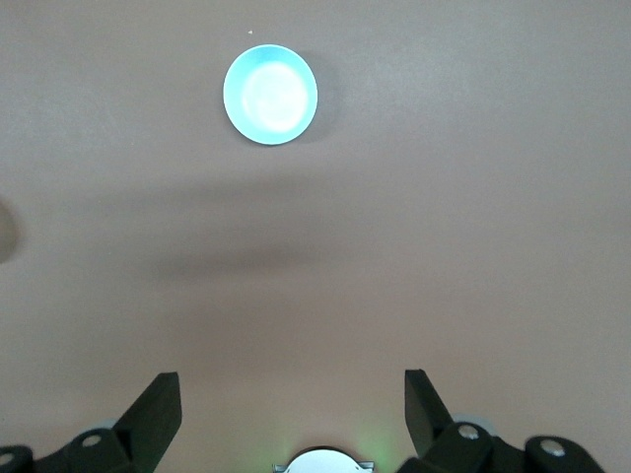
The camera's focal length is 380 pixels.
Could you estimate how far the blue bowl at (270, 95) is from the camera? 0.518 meters
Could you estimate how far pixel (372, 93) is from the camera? 0.517 meters
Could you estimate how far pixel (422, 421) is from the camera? 0.122 meters
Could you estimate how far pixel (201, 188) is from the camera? 0.554 meters
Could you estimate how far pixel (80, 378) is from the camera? 0.638 meters
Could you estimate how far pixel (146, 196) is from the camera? 0.559 meters
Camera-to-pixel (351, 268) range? 0.581 meters
